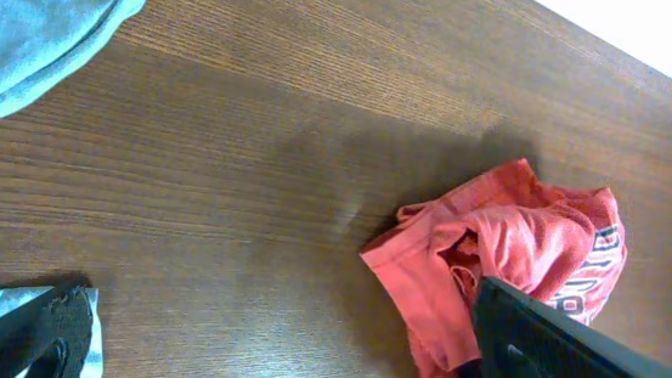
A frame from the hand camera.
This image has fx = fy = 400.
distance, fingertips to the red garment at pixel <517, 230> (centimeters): 22
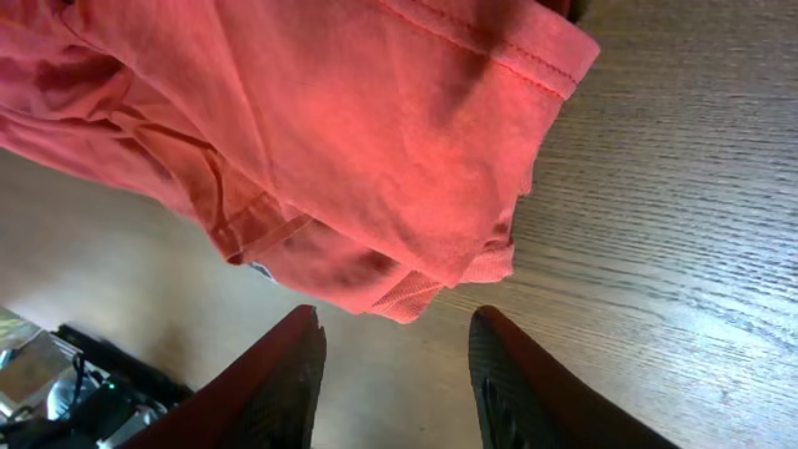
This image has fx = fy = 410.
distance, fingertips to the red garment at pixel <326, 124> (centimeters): 9
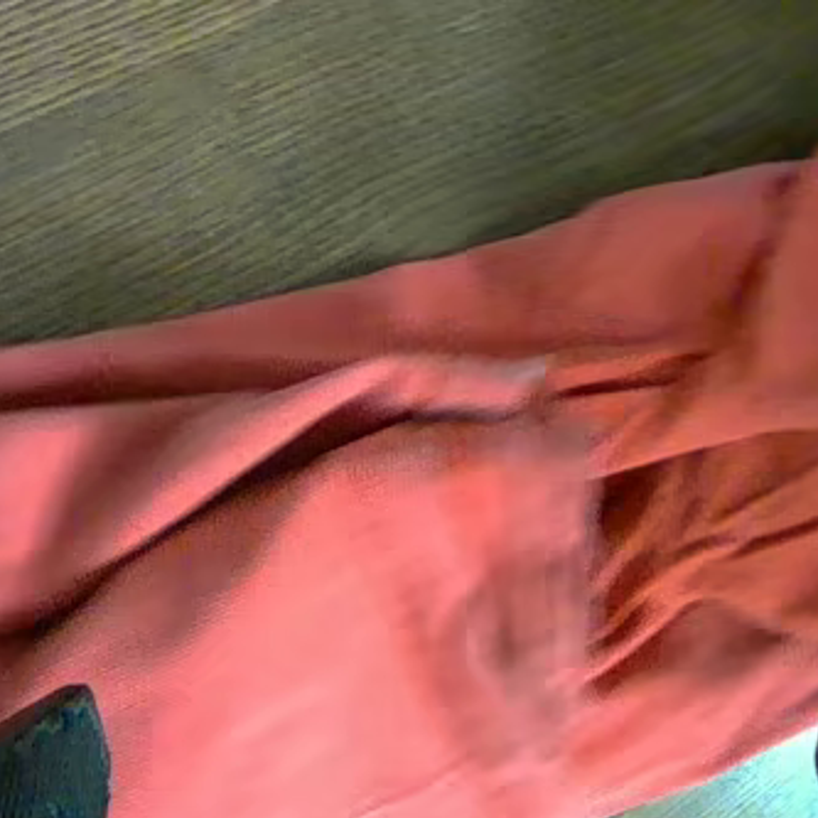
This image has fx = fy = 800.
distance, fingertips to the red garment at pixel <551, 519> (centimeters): 13
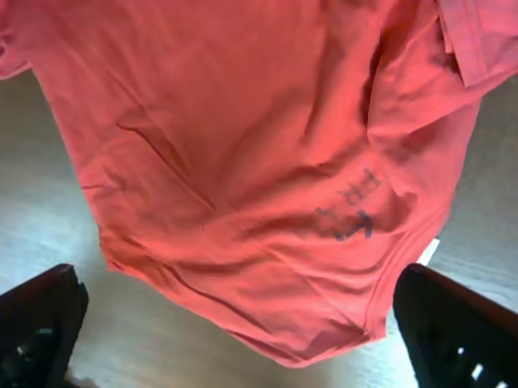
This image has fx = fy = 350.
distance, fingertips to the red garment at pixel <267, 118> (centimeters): 27
